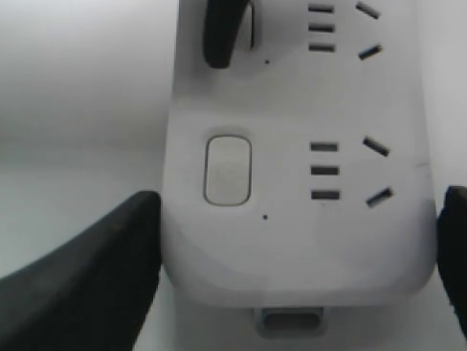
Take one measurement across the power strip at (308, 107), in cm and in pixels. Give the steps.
Actual span ≈ 6.9 cm
Edge pixels: (171, 107), (423, 107)
Span in pixels = 423 − 171 = 252 px
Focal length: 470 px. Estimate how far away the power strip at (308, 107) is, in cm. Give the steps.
Depth = focal length × actual span ÷ span in pixels = 470 × 6.9 ÷ 252 = 12.9 cm
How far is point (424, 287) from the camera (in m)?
0.094
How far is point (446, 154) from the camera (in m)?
0.160
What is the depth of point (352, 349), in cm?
13.6
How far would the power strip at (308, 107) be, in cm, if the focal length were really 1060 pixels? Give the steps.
Depth = focal length × actual span ÷ span in pixels = 1060 × 6.9 ÷ 252 = 29.0 cm
